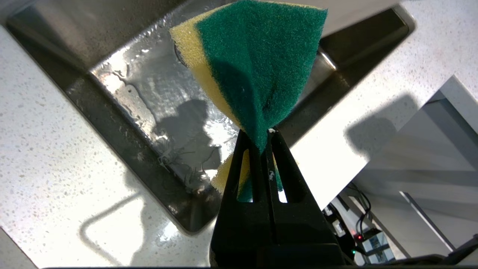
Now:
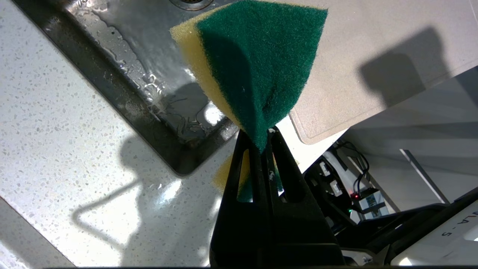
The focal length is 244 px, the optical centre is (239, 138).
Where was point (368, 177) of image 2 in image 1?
[370, 216]
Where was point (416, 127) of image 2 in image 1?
[413, 172]
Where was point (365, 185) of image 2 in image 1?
[368, 225]
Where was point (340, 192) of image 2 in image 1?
[342, 232]
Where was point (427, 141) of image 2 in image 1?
[424, 185]
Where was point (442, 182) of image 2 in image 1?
[443, 225]
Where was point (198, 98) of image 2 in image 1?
[205, 148]
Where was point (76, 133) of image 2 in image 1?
[98, 196]
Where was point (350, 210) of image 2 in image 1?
[354, 252]
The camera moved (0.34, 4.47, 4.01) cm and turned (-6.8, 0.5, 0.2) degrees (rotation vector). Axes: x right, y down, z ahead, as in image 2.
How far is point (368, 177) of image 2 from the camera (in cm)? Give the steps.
Same point in image 1: (370, 216)
Lens distortion: small
Corrected for the turn = (370, 216) rotated by (6.8, -0.5, -0.2) degrees = (364, 184)
Disparity in y = 184 − 177 = 7 px, too small to triangulate
Depth by eye ≈ 100.5 cm
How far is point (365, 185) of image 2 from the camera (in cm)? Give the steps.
Same point in image 1: (368, 225)
Lens distortion: small
Corrected for the turn = (368, 225) rotated by (6.8, -0.5, -0.2) degrees = (361, 193)
Disparity in y = 193 − 185 = 8 px, too small to triangulate
Depth by eye ≈ 97.5 cm
